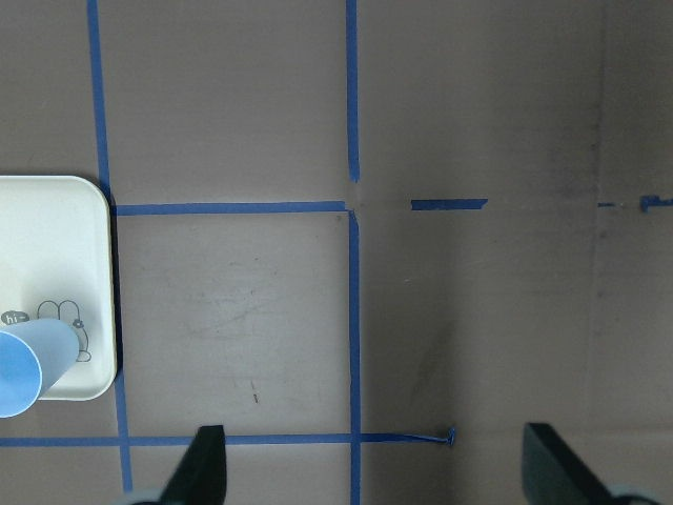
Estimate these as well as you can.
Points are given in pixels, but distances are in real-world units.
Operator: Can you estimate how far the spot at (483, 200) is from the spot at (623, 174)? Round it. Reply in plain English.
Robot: Measured in 3D, the distance from the spot at (623, 174) to the spot at (483, 200) is 5 in.
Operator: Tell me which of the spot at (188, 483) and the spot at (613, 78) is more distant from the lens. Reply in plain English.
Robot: Of the two, the spot at (188, 483) and the spot at (613, 78), the farther is the spot at (613, 78).
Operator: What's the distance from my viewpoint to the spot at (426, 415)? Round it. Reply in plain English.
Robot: The spot at (426, 415) lies at roughly 20 in from the camera.
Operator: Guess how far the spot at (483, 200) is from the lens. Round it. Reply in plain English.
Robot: Along the camera's viewing axis, the spot at (483, 200) is 19 in out.
